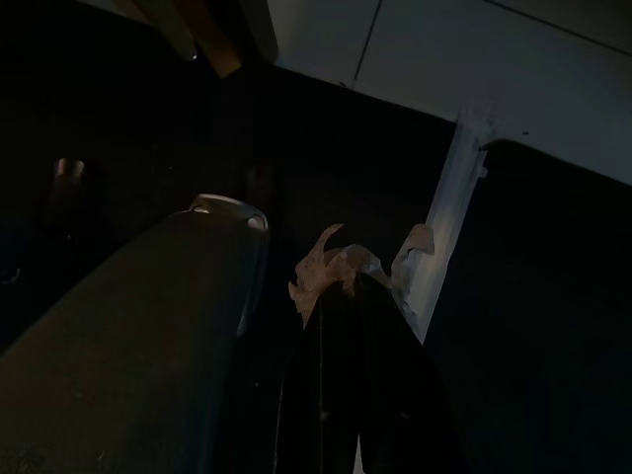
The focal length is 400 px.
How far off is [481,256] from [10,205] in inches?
28.64

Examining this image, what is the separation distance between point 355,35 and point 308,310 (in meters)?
0.577

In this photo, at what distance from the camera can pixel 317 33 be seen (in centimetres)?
57.7

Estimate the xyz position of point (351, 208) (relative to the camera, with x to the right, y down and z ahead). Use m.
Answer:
(0.056, -0.039, 0.609)

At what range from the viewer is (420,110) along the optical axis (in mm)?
593

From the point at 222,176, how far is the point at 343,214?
193 millimetres

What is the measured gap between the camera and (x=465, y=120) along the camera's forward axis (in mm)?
595

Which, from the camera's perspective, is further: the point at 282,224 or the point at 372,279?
the point at 282,224

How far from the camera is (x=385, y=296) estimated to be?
9.0cm

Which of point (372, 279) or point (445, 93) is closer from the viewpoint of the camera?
point (372, 279)

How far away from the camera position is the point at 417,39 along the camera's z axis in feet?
1.913

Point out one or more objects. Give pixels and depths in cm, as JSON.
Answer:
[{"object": "paper scrap", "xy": [341, 265], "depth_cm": 11.0}]

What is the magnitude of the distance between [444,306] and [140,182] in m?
0.514

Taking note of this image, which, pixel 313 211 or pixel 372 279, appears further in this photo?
pixel 313 211

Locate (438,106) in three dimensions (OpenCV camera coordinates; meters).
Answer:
(0.188, -0.194, 0.593)

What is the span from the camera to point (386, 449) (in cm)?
6.0

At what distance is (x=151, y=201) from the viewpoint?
1.962ft

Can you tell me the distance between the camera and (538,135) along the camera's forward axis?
0.599 m
